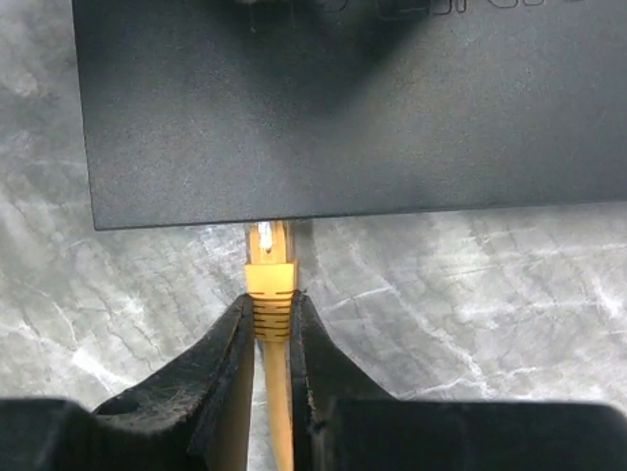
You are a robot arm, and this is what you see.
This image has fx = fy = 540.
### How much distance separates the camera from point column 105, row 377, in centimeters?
Maybe 16.3 centimeters.

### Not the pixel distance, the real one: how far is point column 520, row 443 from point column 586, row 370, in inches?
Approximately 5.4 inches.

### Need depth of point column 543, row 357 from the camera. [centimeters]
It's roughly 15.2 centimeters from the lens.

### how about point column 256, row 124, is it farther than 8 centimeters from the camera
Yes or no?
yes

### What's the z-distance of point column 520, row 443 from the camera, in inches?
Roughly 1.3 inches from the viewpoint.

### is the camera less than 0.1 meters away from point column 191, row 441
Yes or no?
yes

